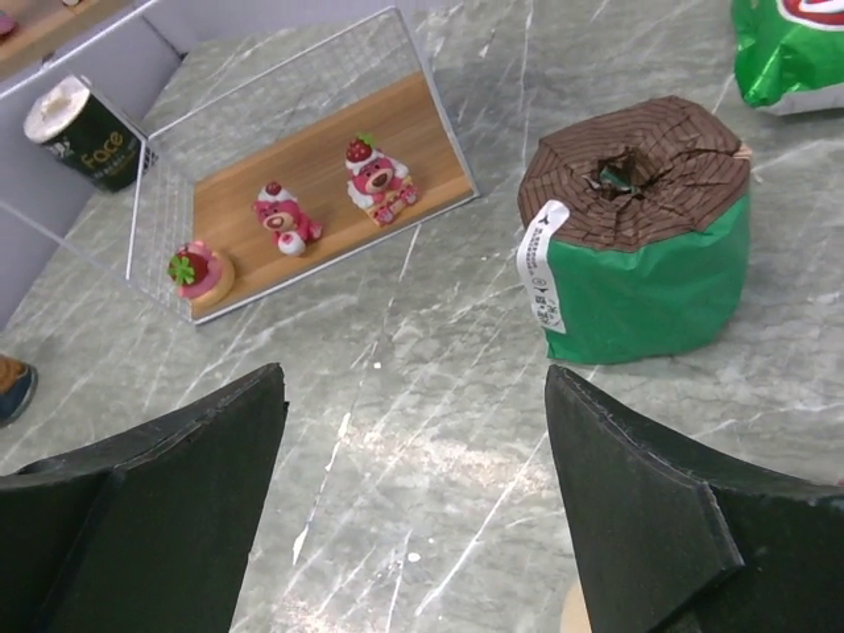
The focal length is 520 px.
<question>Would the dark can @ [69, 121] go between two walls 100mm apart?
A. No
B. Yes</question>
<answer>B. Yes</answer>
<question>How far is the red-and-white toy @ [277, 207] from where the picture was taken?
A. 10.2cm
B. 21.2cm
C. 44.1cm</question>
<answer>C. 44.1cm</answer>
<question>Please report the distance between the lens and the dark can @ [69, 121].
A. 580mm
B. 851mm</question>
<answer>A. 580mm</answer>
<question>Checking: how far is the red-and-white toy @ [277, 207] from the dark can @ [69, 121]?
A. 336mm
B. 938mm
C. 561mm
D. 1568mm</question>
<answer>A. 336mm</answer>
